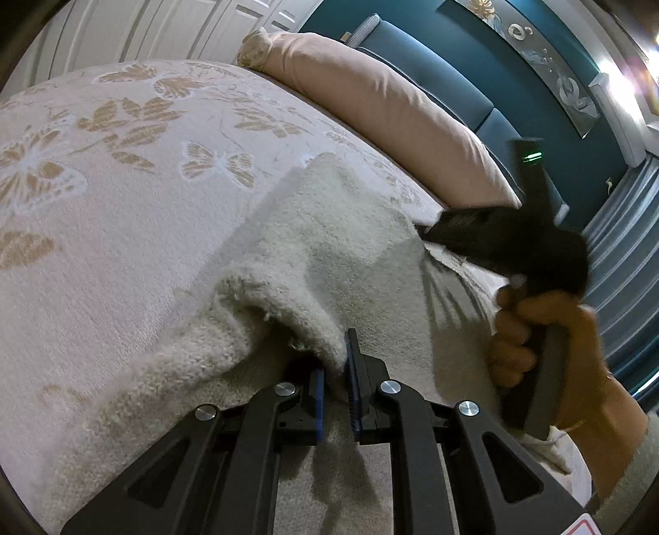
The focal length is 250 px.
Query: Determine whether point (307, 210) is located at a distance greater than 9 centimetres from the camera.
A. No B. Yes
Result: B
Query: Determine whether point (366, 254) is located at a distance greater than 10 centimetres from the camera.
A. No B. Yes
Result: B
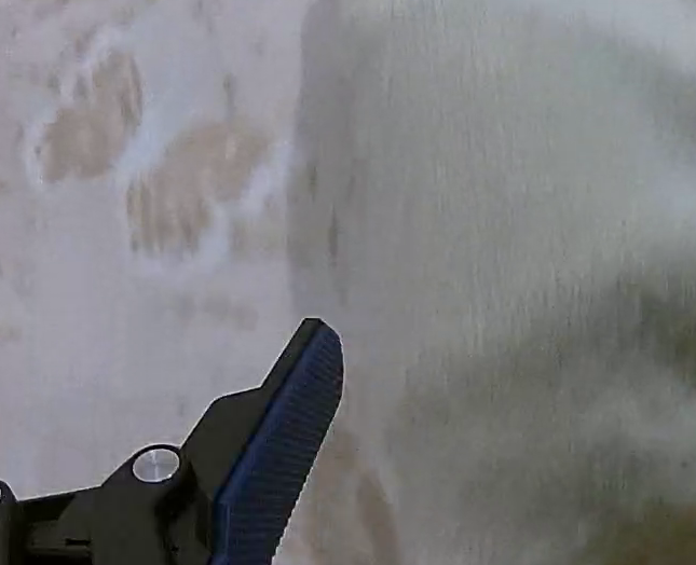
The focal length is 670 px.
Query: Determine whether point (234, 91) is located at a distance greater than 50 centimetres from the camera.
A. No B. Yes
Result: A
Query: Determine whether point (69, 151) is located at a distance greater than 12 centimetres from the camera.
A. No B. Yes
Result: B
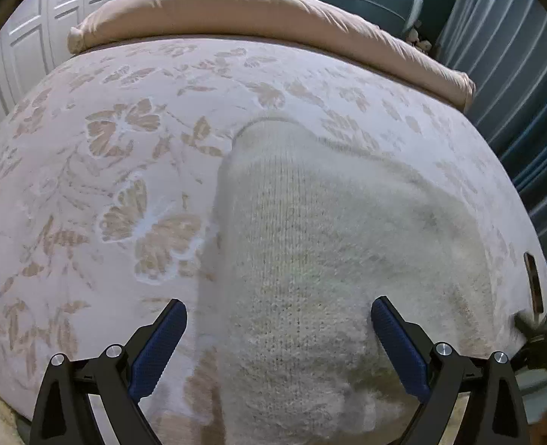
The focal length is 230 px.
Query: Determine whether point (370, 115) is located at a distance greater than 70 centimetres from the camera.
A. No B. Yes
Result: A
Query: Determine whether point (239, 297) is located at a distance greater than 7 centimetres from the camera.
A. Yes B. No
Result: A
